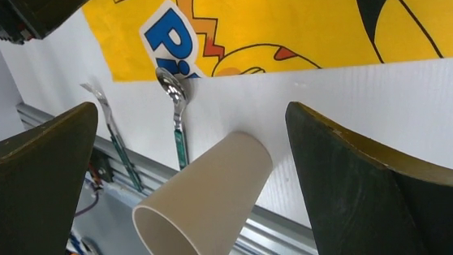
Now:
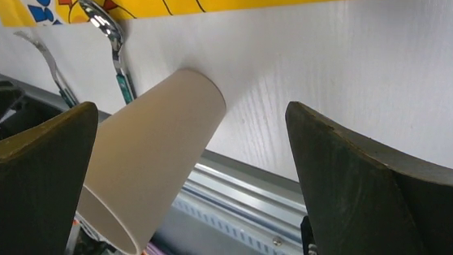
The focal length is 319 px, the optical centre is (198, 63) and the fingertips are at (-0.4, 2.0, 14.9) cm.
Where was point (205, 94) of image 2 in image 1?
[257, 155]
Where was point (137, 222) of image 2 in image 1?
out of view
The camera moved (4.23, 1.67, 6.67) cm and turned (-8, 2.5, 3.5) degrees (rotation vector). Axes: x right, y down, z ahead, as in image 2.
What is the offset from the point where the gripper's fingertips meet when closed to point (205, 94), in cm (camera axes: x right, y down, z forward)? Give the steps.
Match in image 1: (257, 155)
Lens distortion: small
With the camera's turn undone = (257, 155) rotated by (8, -2.5, -3.5) degrees = (245, 105)
Parallax in x = 245 − 205 = 40 px
Pixels from centre = 245 − 198 = 47 px
Depth = (focal length × move right − pixels from centre × move ahead) ÷ parallax = (319 × 4.23 − 47 × 6.67) ÷ 40 = (1349.37 − 313.49) ÷ 40 = 1035.88 ÷ 40 = 25.9 cm
Right of the camera = (x − centre x) × depth ÷ focal length = (205 − 198) × 25.9 ÷ 319 = 0.6 cm
Down from the camera = (y − centre y) × depth ÷ focal length = (94 − 63) × 25.9 ÷ 319 = 2.5 cm
From the fingertips = (right, down, depth) − fingertips = (0.6, 2.5, 25.9) − (-0.4, 2.0, 14.9) = (1.0, 0.5, 11.0) cm
Between the fingers? no
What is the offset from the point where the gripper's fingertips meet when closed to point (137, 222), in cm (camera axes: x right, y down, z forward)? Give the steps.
Match in image 1: out of view, so can't triangulate
Depth by eye ≈ 18.6 cm
Right of the camera = (x − centre x) × depth ÷ focal length = (137 − 198) × 18.6 ÷ 319 = -3.6 cm
Down from the camera = (y − centre y) × depth ÷ focal length = (222 − 63) × 18.6 ÷ 319 = 9.3 cm
From the fingertips = (right, down, depth) − fingertips = (-3.6, 9.3, 18.6) − (-0.4, 2.0, 14.9) = (-3.2, 7.3, 3.7) cm
Between the fingers? no
